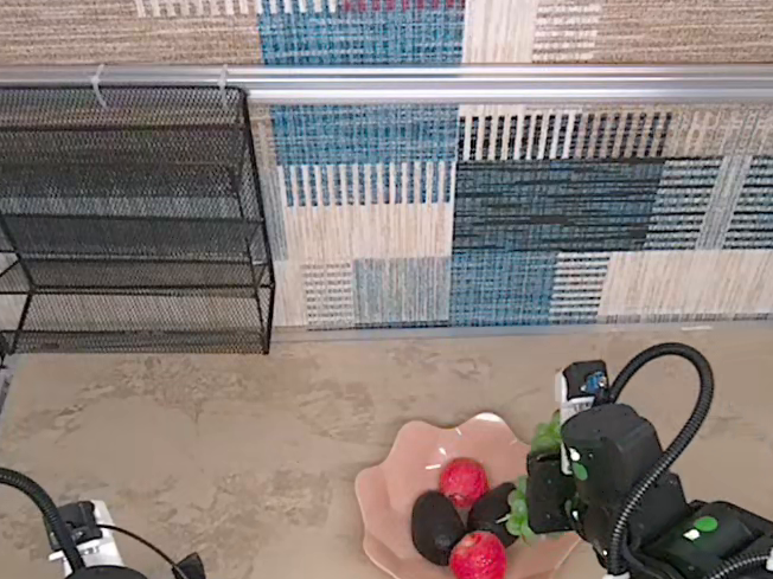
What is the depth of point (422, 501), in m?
1.022
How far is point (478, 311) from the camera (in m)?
1.264
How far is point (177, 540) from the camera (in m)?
1.025
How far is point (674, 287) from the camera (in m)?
1.237
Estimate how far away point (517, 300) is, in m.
1.244
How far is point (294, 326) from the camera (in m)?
1.264
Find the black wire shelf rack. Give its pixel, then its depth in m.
(80, 230), 1.141 m
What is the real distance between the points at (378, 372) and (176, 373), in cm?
27.0
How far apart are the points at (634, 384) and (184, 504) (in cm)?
56.7
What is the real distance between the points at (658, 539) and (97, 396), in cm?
79.6
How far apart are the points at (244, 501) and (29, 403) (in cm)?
33.3
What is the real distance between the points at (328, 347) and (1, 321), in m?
0.456
